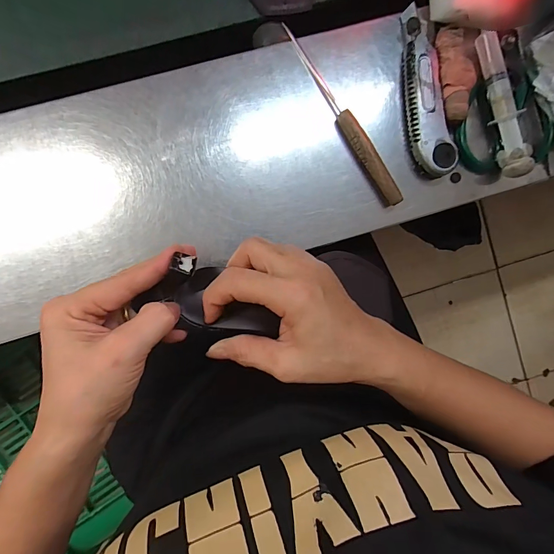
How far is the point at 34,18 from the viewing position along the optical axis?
34.9 cm

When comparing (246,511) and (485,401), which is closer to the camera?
(246,511)

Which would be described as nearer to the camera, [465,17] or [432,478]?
[432,478]

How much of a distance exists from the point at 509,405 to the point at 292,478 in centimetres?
18.7

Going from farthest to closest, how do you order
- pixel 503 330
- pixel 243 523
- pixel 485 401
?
pixel 503 330 → pixel 485 401 → pixel 243 523

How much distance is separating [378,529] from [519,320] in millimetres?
1360

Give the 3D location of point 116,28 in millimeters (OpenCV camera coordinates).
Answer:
(-157, -243, 355)

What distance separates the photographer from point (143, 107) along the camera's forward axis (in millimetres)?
337

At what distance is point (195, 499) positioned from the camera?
0.20 meters

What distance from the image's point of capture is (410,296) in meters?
1.30

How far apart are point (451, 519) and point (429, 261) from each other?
1.19 m

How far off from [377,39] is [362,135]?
10.7cm

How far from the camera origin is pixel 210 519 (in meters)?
0.19

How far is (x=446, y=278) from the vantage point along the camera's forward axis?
1277 millimetres

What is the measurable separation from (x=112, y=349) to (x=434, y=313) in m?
1.24

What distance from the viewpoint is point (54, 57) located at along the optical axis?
0.35 m

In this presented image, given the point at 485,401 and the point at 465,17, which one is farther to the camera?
the point at 465,17

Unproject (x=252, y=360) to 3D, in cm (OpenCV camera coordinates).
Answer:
(-1.7, 5.8, 25.0)

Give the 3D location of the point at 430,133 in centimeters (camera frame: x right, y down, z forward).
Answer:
(14.5, -13.6, 34.4)

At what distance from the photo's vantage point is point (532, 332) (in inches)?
50.27

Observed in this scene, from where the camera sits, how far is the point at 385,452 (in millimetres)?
206

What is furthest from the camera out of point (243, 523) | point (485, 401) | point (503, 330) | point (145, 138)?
point (503, 330)

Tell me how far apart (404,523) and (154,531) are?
129 millimetres
